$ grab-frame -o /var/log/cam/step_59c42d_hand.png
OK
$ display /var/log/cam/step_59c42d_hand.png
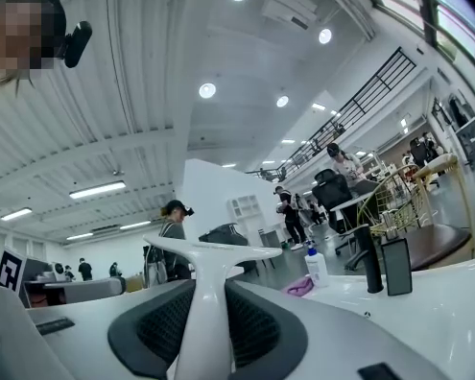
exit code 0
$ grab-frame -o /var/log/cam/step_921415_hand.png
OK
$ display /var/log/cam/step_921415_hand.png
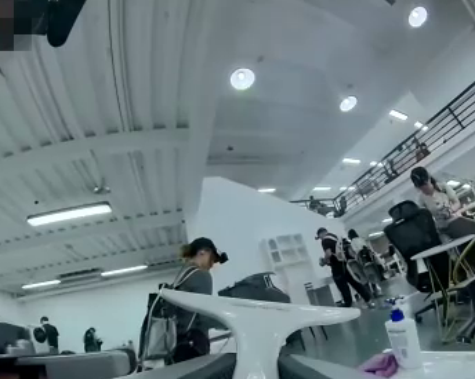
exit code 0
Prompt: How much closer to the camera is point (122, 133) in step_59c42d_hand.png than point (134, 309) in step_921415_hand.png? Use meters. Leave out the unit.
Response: 2.50

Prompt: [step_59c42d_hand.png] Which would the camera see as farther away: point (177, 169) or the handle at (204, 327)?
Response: point (177, 169)

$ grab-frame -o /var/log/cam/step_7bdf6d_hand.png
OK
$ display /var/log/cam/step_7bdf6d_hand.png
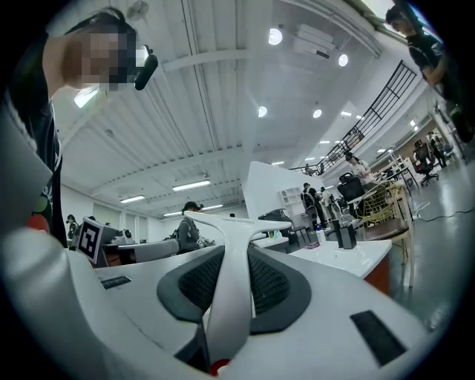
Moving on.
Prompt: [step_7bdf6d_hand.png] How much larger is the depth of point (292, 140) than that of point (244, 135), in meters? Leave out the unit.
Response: 4.74

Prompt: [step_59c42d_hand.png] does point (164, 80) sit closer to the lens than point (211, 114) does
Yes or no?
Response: yes

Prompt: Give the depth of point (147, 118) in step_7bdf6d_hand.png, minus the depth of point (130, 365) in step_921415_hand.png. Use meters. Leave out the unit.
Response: 1.20

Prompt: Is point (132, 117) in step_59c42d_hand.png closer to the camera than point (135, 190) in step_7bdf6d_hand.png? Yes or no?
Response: yes

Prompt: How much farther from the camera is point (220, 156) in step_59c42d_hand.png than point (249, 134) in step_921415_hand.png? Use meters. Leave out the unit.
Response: 1.32

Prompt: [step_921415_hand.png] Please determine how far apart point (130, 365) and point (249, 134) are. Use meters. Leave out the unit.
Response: 6.79

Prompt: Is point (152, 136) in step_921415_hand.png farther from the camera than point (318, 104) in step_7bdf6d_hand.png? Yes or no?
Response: no

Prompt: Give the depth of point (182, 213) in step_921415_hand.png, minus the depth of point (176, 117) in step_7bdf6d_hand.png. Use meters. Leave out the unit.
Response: 2.24

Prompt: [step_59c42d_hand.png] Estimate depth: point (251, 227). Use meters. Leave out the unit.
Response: 3.95

